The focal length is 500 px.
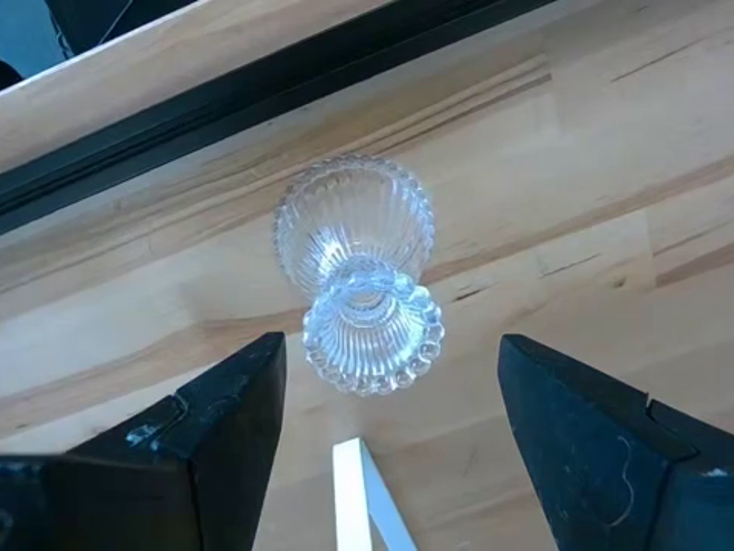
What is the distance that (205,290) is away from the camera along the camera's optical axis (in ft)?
0.726

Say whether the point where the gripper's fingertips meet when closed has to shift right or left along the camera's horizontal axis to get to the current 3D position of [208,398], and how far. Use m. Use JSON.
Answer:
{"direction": "left", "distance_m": 0.030}

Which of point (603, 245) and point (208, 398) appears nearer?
point (208, 398)

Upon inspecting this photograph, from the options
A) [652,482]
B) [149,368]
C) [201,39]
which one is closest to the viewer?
[652,482]

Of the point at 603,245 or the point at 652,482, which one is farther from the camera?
the point at 603,245

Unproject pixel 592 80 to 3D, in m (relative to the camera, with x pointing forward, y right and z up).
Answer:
(0.199, 0.090, 0.078)

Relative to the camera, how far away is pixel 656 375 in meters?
0.262

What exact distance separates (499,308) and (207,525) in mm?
195

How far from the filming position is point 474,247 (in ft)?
0.735

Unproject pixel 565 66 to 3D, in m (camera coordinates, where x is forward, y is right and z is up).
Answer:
(0.196, 0.077, 0.082)

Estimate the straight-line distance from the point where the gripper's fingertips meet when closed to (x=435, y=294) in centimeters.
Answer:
12.5

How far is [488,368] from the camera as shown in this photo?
25.1 cm

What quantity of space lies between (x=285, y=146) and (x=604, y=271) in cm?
15.7

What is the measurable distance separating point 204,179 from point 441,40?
106 millimetres

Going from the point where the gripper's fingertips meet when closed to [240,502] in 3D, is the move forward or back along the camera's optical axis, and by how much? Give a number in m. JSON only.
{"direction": "back", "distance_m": 0.035}

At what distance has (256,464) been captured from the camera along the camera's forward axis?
0.268 feet

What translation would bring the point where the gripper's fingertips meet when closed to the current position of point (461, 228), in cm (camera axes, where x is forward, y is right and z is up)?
(11.1, 3.5, 4.1)

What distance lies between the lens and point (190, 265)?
0.216 metres

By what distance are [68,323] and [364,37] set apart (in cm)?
17.9

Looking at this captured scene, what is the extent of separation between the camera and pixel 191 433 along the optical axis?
0.209 feet

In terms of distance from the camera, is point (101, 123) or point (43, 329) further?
point (43, 329)

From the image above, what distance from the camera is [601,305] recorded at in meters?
0.242

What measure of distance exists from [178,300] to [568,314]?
184 millimetres

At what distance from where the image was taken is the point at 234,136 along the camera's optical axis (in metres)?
0.196

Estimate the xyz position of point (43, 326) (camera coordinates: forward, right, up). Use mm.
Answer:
(222, -149, -24)

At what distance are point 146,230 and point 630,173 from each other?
8.24 inches

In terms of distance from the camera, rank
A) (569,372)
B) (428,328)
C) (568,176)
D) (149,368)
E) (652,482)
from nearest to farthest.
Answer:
1. (652,482)
2. (569,372)
3. (428,328)
4. (568,176)
5. (149,368)
